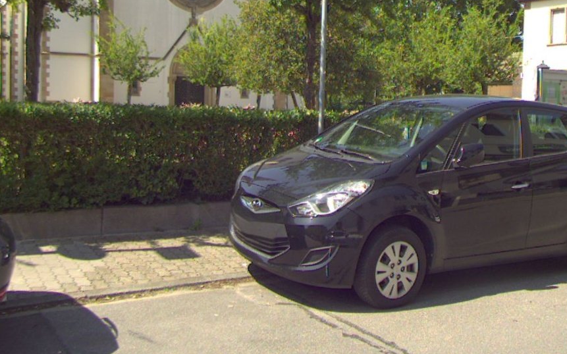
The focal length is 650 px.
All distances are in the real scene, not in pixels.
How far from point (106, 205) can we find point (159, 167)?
0.66 meters

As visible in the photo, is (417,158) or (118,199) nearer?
(417,158)

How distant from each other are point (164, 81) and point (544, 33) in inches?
875

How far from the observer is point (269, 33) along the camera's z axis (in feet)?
58.2

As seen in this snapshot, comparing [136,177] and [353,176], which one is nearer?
[353,176]

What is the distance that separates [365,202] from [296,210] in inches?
20.7

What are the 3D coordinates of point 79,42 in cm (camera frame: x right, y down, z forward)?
(-1130, -720, 3589)

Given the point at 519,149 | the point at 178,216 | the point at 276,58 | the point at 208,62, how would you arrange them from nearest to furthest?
the point at 519,149
the point at 178,216
the point at 276,58
the point at 208,62

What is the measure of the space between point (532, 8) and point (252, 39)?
956 inches

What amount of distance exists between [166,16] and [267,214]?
35118mm

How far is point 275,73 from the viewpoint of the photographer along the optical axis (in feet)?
59.5

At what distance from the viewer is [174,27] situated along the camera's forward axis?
38394mm

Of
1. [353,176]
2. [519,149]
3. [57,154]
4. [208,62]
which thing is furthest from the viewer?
[208,62]

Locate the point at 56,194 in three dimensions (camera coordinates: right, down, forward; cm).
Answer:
(-224, 16, 653)

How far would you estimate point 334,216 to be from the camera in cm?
470

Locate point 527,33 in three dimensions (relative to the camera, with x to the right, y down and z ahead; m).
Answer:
(14.27, -8.08, 37.00)

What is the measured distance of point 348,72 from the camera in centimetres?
1838

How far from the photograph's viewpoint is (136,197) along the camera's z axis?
698cm

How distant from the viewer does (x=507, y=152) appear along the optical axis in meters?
5.55

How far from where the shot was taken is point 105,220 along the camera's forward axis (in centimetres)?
679

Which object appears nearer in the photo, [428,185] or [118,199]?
[428,185]

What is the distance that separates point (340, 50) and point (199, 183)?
1224 cm

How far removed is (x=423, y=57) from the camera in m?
24.6
